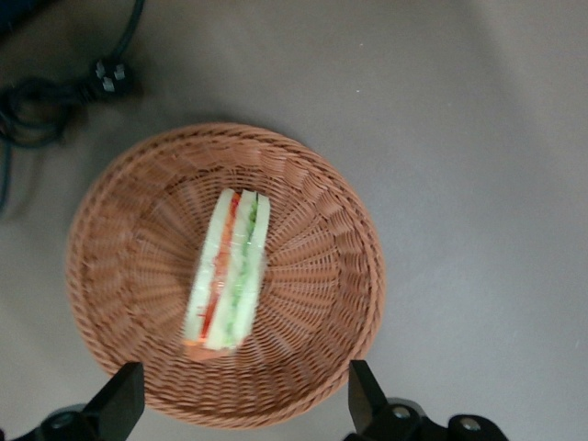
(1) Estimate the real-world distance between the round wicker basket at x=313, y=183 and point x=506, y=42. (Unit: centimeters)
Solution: 24 cm
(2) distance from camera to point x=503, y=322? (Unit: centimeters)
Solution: 39 cm
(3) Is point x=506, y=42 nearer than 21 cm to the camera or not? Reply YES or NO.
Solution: NO
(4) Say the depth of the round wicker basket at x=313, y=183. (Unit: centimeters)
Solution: 32 cm
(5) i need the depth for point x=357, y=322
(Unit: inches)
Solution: 14 in
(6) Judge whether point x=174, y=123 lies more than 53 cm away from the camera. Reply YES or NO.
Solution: NO
